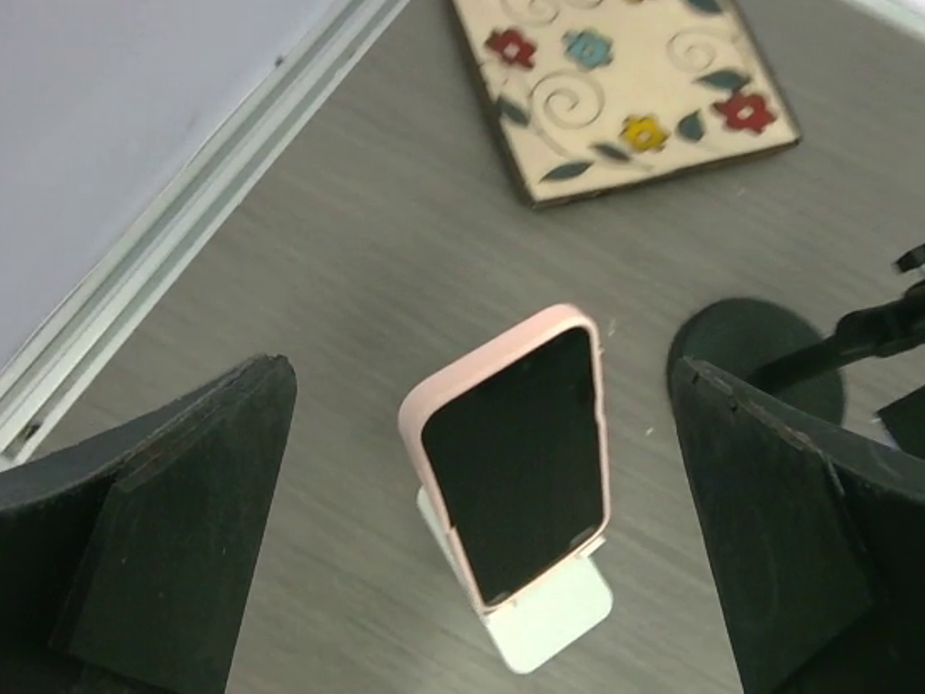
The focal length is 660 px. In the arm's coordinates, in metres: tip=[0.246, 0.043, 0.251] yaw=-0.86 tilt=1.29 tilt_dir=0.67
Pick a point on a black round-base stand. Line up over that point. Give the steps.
Black round-base stand: pixel (739, 333)
Going straight down, the gripper lands at: (457, 435)
Error right in the image ≈ 0.184 m
Error up in the image ≈ 0.095 m
Image right, in the arm's axes = (cos(yaw), sin(yaw)) = (cos(-0.86), sin(-0.86)) = (0.652, -0.758)
Image up, in the arm's axes = (-sin(yaw), cos(yaw)) = (0.758, 0.652)
Move = error right · image right + error up · image up = 0.184 · (0.652, -0.758) + 0.095 · (0.758, 0.652) = (0.192, -0.078) m
New position = tip + move = (0.246, 0.043) + (0.192, -0.078) = (0.438, -0.035) m
Length of the move = √(0.192² + (-0.078)²) = 0.207 m
Already lined up (within 0.02 m)? 0.207 ≥ 0.02, so no
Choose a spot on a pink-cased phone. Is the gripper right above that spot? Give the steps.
Pink-cased phone: pixel (507, 348)
Going straight down, the gripper lands at: (457, 435)
Error right in the image ≈ 0.015 m
Error up in the image ≈ 0.025 m
Image right, in the arm's axes = (cos(yaw), sin(yaw)) = (cos(-0.86), sin(-0.86)) = (0.652, -0.758)
Image up, in the arm's axes = (-sin(yaw), cos(yaw)) = (0.758, 0.652)
Move = error right · image right + error up · image up = 0.015 · (0.652, -0.758) + 0.025 · (0.758, 0.652) = (0.029, 0.005) m
New position = tip + move = (0.246, 0.043) + (0.029, 0.005) = (0.275, 0.048) m
Length of the move = √(0.029² + 0.005²) = 0.029 m
Lined up (within 0.02 m)? 0.029 ≥ 0.02, so no
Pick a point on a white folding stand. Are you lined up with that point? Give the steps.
White folding stand: pixel (531, 627)
Going straight down, the gripper lands at: (457, 435)
Error right in the image ≈ 0.053 m
Error up in the image ≈ -0.066 m
Image right, in the arm's axes = (cos(yaw), sin(yaw)) = (cos(-0.86), sin(-0.86)) = (0.652, -0.758)
Image up, in the arm's axes = (-sin(yaw), cos(yaw)) = (0.758, 0.652)
Move = error right · image right + error up · image up = 0.053 · (0.652, -0.758) + (-0.066) · (0.758, 0.652) = (-0.015, -0.083) m
New position = tip + move = (0.246, 0.043) + (-0.015, -0.083) = (0.231, -0.040) m
Length of the move = √((-0.015)² + (-0.083)²) = 0.084 m
Lined up (within 0.02 m)? 0.084 ≥ 0.02, so no
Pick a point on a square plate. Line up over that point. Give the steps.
Square plate: pixel (620, 64)
Going straight down, the gripper lands at: (457, 435)
Error right in the image ≈ 0.124 m
Error up in the image ≈ 0.299 m
Image right, in the arm's axes = (cos(yaw), sin(yaw)) = (cos(-0.86), sin(-0.86)) = (0.652, -0.758)
Image up, in the arm's axes = (-sin(yaw), cos(yaw)) = (0.758, 0.652)
Move = error right · image right + error up · image up = 0.124 · (0.652, -0.758) + 0.299 · (0.758, 0.652) = (0.307, 0.101) m
New position = tip + move = (0.246, 0.043) + (0.307, 0.101) = (0.553, 0.144) m
Length of the move = √(0.307² + 0.101²) = 0.323 m
Already lined up (within 0.02 m)? 0.323 ≥ 0.02, so no
